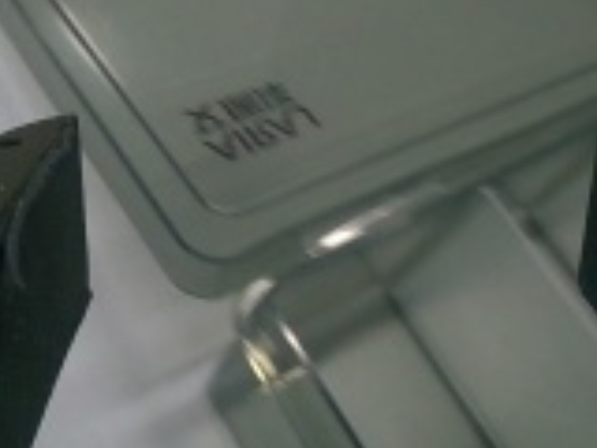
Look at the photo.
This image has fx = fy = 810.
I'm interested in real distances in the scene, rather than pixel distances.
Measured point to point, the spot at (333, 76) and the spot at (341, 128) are 0.7 inches apart.
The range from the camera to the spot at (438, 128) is 8.2 inches.
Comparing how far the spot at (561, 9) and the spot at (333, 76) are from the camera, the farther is the spot at (561, 9).
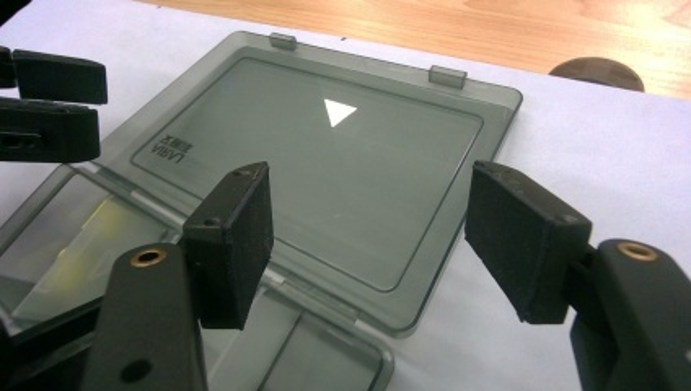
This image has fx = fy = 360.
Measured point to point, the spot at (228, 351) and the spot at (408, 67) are 7.2 inches apart.
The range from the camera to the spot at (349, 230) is 6.9 inches.
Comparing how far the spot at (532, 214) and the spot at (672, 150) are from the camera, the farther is the spot at (672, 150).
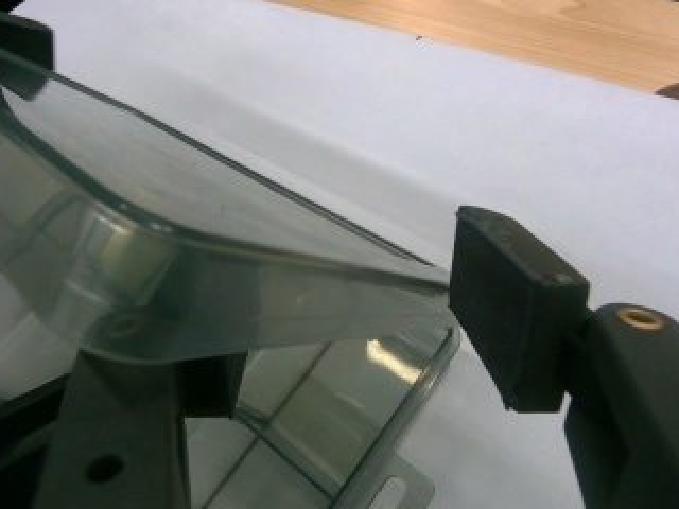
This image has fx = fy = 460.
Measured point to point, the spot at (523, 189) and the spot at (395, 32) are 5.6 inches apart.
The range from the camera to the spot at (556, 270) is 3.1 inches.
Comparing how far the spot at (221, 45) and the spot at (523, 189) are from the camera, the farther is the spot at (221, 45).
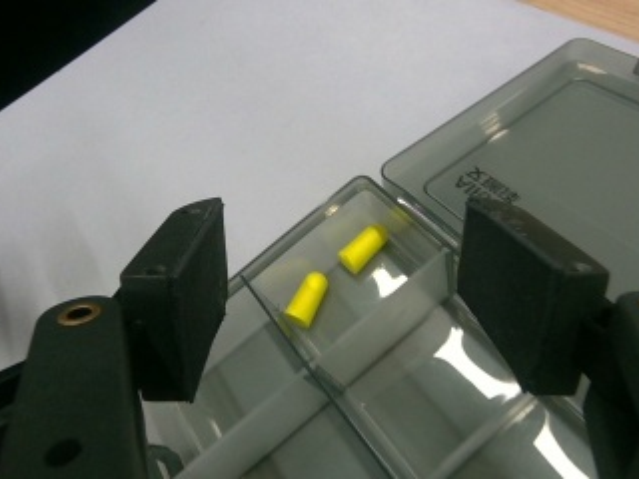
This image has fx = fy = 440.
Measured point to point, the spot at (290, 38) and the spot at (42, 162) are 8.1 inches apart.
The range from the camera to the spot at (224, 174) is 10.2 inches.
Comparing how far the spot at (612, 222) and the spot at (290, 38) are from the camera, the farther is the spot at (290, 38).
